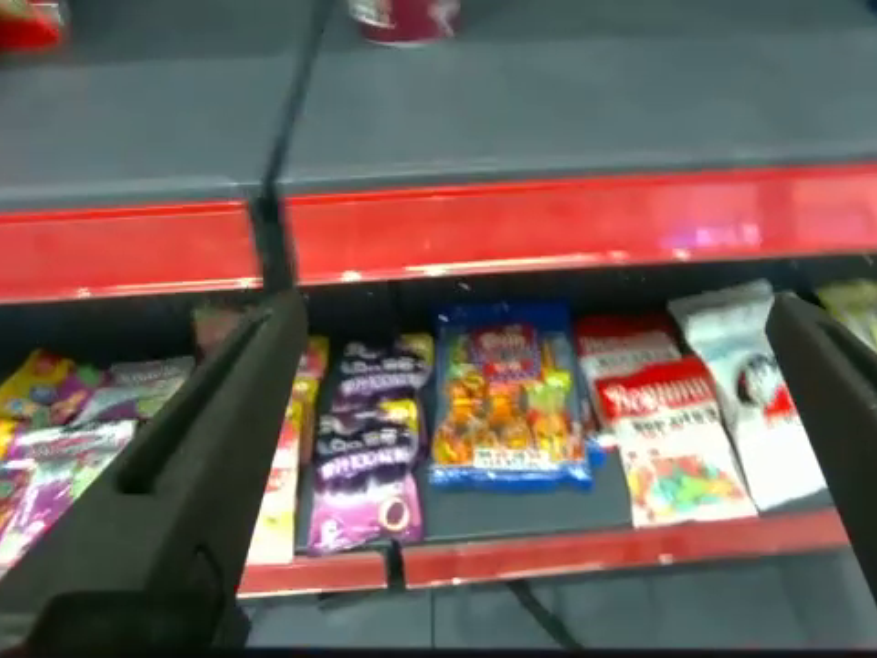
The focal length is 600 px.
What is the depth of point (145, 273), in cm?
26.8
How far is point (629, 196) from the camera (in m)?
0.262
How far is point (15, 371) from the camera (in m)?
0.706
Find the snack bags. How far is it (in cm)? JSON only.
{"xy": [507, 403], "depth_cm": 62.8}
